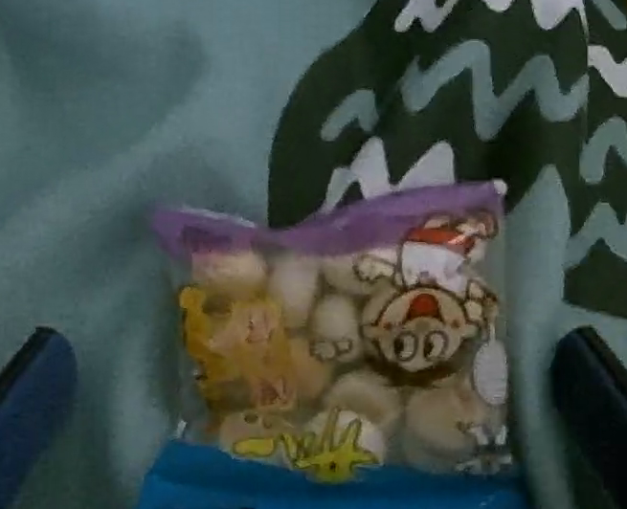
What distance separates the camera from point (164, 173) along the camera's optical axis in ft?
0.400

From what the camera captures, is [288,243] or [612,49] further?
[612,49]

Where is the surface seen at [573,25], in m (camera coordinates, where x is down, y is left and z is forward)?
(-0.050, -0.060, 0.118)

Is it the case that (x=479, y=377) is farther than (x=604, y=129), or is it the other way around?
(x=604, y=129)

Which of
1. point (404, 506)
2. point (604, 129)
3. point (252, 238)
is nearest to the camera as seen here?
point (404, 506)

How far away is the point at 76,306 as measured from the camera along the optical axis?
11.5cm

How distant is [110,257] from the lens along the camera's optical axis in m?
0.117

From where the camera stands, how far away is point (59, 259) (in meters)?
0.117

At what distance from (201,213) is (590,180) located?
0.088 metres

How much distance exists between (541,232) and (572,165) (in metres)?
0.018

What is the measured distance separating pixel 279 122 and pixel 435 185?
38 mm

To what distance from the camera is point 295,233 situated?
0.111 m

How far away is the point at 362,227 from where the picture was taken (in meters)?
0.110

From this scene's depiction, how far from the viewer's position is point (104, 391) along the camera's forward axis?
0.363 feet

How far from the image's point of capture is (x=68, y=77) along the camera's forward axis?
5.33 inches

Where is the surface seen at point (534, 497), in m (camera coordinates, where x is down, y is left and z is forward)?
(0.045, -0.039, 0.095)

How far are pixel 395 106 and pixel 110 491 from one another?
3.95 inches

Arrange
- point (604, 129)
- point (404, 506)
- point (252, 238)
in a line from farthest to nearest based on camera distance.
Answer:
point (604, 129) > point (252, 238) > point (404, 506)

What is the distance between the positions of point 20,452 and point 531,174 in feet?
0.349

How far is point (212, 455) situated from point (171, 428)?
1.2 cm

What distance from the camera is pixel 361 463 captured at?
96 mm

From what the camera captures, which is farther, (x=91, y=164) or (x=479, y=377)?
(x=91, y=164)

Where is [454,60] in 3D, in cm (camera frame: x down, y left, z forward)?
(-4.2, -3.1, 12.3)
